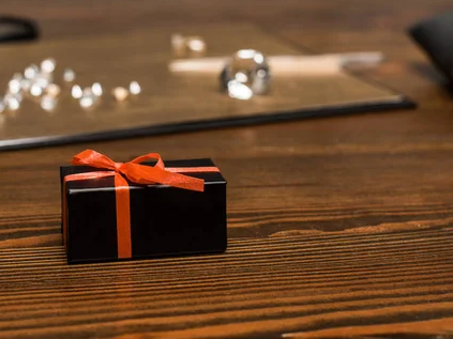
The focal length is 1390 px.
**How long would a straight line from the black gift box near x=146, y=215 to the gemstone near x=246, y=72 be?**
24.3 cm

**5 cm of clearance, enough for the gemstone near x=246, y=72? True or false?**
true

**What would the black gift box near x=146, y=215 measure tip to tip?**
6.9 cm

